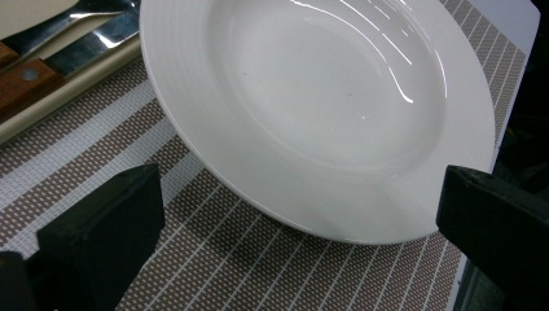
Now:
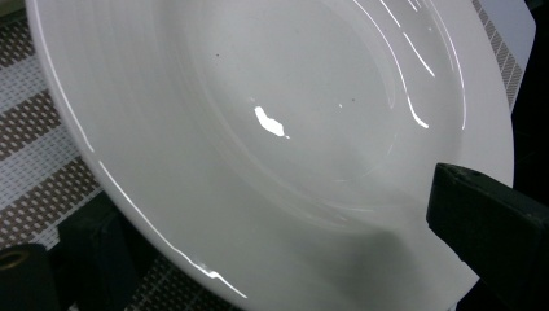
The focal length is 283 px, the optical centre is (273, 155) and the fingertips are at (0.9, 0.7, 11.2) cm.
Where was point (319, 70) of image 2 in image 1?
[320, 75]
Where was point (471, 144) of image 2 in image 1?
[454, 113]
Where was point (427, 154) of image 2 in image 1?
[414, 123]
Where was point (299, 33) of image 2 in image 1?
[303, 51]
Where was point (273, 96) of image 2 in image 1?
[288, 98]
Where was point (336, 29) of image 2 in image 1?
[331, 43]
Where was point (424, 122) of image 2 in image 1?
[409, 98]
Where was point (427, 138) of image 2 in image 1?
[413, 110]
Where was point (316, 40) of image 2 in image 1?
[316, 54]
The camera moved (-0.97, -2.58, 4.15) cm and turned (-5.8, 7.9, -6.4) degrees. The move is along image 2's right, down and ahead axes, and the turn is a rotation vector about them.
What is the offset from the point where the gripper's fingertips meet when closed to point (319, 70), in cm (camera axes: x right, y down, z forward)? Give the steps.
Match in image 1: (320, 75)
Lens distortion: small
With the camera's turn undone = (320, 75) rotated by (5.8, -7.9, 6.4) degrees = (292, 48)
Parallax in x = 292 - 319 = -27 px
Pixels from centre = 292 - 273 = 19 px
Depth = (focal length * move right - pixels from centre * move ahead) / parallax = (283 * (-0.97) - 19 * 4.15) / (-27) = (-274.51 - 78.85) / (-27) = -353.36 / (-27) = 13.1 cm
Right of the camera = (x - centre x) * depth / focal length = (319 - 273) * 13.1 / 283 = 2.1 cm
Down from the camera = (y - centre y) * depth / focal length = (70 - 155) * 13.1 / 283 = -3.9 cm
From the fingertips = (right, down, depth) - fingertips = (2.1, -3.9, 13.1) - (0.9, 0.7, 11.2) = (1.2, -4.6, 1.9) cm
Between the fingers? no
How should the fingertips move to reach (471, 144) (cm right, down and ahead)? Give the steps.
Match in image 1: (454, 113)
Lens distortion: small
With the camera's turn undone = (454, 113) rotated by (5.8, -7.9, 6.4) degrees = (410, 105)
Parallax in x = 410 - 471 = -61 px
Pixels from centre = 410 - 273 = 137 px
Depth = (focal length * move right - pixels from centre * move ahead) / parallax = (283 * (-0.97) - 137 * 4.15) / (-61) = (-274.51 - 568.55) / (-61) = -843.06 / (-61) = 13.8 cm
Right of the camera = (x - centre x) * depth / focal length = (471 - 273) * 13.8 / 283 = 9.7 cm
Down from the camera = (y - centre y) * depth / focal length = (144 - 155) * 13.8 / 283 = -0.5 cm
From the fingertips = (right, down, depth) - fingertips = (9.7, -0.5, 13.8) - (0.9, 0.7, 11.2) = (8.8, -1.2, 2.6) cm
Between the fingers? no
